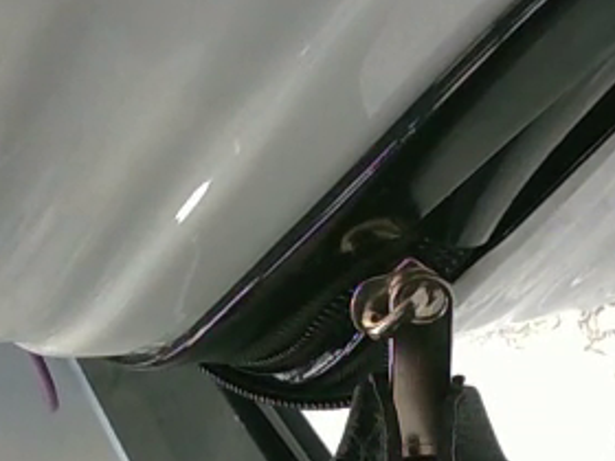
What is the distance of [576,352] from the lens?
10.10 inches

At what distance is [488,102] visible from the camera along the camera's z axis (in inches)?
4.22

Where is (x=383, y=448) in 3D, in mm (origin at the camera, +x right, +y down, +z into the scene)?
(10, 28, 110)

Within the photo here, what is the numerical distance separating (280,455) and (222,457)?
0.178 ft

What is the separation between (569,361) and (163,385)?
29.7 centimetres

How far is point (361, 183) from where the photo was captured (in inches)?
4.51

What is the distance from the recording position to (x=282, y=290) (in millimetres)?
126

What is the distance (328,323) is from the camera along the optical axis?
13.4 centimetres

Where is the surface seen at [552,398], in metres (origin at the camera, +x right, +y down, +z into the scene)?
(0.078, 0.054, 0.265)

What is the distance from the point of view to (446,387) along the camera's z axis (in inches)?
5.16

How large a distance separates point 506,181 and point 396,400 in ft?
0.122

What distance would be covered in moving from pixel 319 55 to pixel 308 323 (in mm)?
49

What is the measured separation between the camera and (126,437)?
1.811ft

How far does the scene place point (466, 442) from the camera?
0.111 meters

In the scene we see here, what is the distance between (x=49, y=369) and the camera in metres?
0.668

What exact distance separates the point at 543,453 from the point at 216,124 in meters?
0.206

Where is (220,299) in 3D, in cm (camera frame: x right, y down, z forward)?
(-1.2, 1.0, 12.6)
